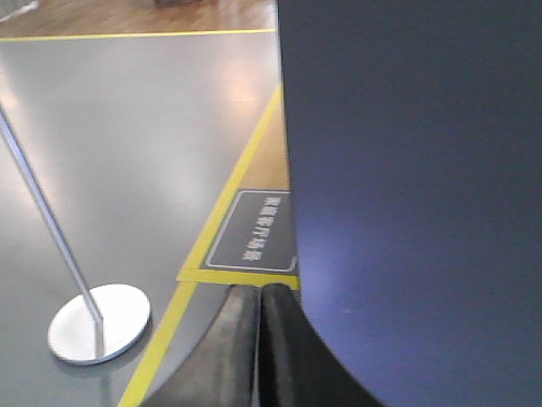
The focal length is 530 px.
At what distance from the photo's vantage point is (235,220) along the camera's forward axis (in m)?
1.864

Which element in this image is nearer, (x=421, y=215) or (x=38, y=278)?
(x=421, y=215)

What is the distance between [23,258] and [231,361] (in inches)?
77.67

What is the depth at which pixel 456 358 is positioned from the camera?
2.221ft

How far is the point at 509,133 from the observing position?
1.622ft

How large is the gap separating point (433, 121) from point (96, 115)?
8.414 feet

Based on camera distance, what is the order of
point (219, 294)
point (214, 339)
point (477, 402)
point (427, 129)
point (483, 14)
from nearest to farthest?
1. point (214, 339)
2. point (483, 14)
3. point (427, 129)
4. point (477, 402)
5. point (219, 294)

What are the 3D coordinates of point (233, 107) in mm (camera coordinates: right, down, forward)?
(-189, -482, 2646)

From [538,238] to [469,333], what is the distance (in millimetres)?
160

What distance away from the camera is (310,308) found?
2.368 ft

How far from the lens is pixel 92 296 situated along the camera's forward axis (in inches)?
57.55

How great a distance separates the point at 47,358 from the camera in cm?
146.5

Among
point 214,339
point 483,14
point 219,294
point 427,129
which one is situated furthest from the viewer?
point 219,294

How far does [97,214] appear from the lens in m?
2.029

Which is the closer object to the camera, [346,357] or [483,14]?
[483,14]

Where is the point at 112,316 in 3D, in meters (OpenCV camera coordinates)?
(-0.456, 0.324, 1.526)

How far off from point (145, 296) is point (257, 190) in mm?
625

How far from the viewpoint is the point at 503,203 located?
53.7 centimetres

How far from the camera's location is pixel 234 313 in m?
0.101

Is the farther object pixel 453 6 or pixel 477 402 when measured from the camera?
pixel 477 402

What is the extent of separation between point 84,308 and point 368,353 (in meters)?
1.073

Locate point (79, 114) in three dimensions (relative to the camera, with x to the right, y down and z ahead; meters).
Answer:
(-1.033, -0.483, 2.839)

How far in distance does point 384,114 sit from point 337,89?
0.052m
